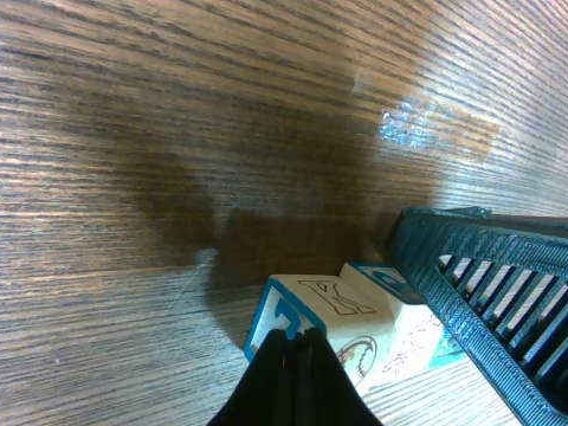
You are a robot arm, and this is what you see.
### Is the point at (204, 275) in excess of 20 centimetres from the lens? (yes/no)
No.

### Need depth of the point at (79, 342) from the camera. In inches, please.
~3.7 inches.

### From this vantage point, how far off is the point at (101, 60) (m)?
~0.076 metres.

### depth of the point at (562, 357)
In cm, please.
~10.0 centimetres.

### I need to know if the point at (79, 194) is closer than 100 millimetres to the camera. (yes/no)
Yes.

